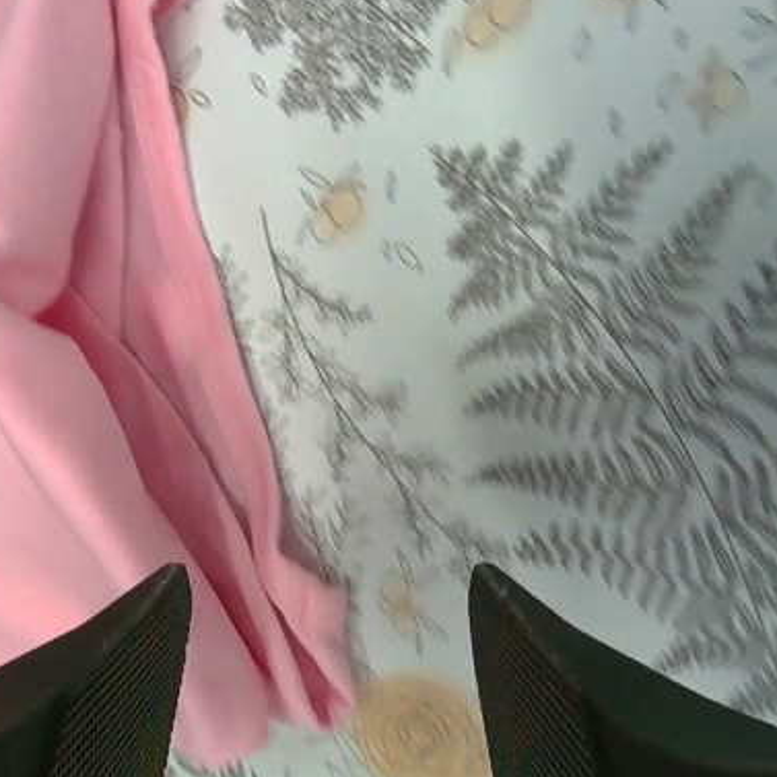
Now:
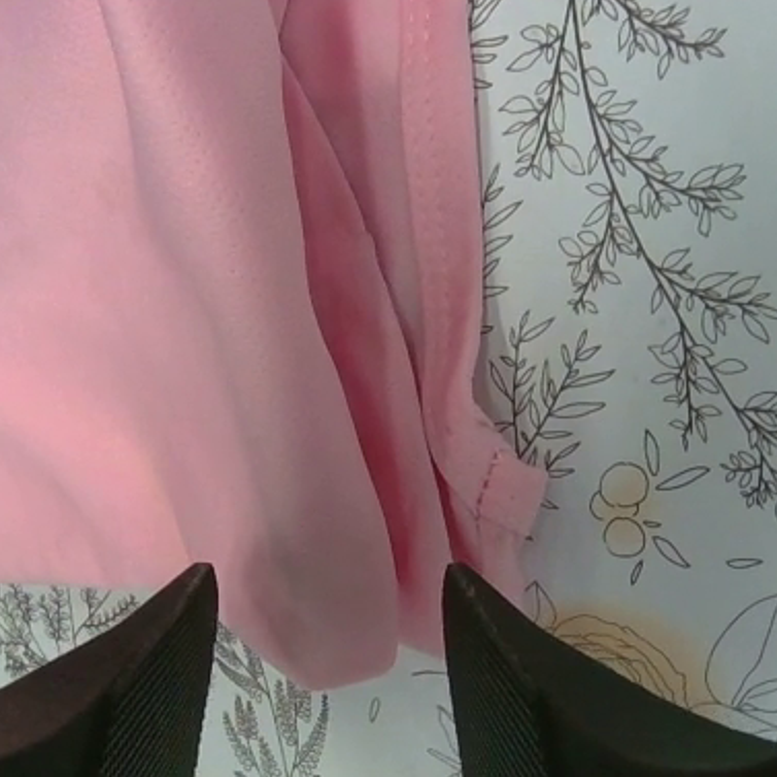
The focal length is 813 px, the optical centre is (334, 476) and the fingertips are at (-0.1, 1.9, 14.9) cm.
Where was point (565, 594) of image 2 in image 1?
[382, 668]
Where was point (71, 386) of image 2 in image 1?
[28, 581]
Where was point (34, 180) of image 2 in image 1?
out of view
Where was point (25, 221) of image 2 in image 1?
out of view
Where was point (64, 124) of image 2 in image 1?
out of view
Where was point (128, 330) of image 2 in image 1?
[57, 541]
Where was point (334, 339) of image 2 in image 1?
[191, 524]
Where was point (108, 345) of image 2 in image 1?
[44, 552]
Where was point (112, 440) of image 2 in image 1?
[63, 612]
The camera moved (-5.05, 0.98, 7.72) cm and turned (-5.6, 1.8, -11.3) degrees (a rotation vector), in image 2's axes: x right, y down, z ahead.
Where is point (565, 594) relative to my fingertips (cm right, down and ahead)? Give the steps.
Match in image 1: (382, 668)
Lens distortion: small
Corrected for the turn = (382, 668) rotated by (5.6, -1.8, 11.3) degrees = (326, 589)
Shift in x = 326 - 565 = -239 px
Pixels from centre = 326 - 334 = -8 px
Depth = (focal length * move right - pixels from centre * move ahead) / shift = (813 * (-5.05) - (-8) * 7.72) / (-239) = (-4105.65 - (-61.76)) / (-239) = -4043.89 / (-239) = 16.9 cm
Right of the camera = (x - centre x) * depth / focal length = (565 - 334) * 16.9 / 813 = 4.8 cm
Down from the camera = (y - centre y) * depth / focal length = (594 - 476) * 16.9 / 813 = 2.5 cm
Offset = (right, down, depth) - fingertips = (4.8, 2.5, 16.9) - (-0.1, 1.9, 14.9) = (4.9, 0.6, 2.0) cm
Between the fingers? no
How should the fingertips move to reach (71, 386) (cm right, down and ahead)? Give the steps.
Match in image 1: (28, 581)
Lens distortion: small
Corrected for the turn = (28, 581) rotated by (5.6, -1.8, 11.3) degrees = (-7, 437)
Shift in x = -7 - 71 = -78 px
Pixels from centre = -7 - 334 = -341 px
Depth = (focal length * move right - pixels from centre * move ahead) / shift = (813 * (-5.05) - (-341) * 7.72) / (-78) = (-4105.65 - (-2632.52)) / (-78) = -1473.13 / (-78) = 18.9 cm
Right of the camera = (x - centre x) * depth / focal length = (71 - 334) * 18.9 / 813 = -6.1 cm
Down from the camera = (y - centre y) * depth / focal length = (386 - 476) * 18.9 / 813 = -2.1 cm
Offset = (right, down, depth) - fingertips = (-6.1, -2.1, 18.9) - (-0.1, 1.9, 14.9) = (-6.0, -4.0, 4.0) cm
Between the fingers? no
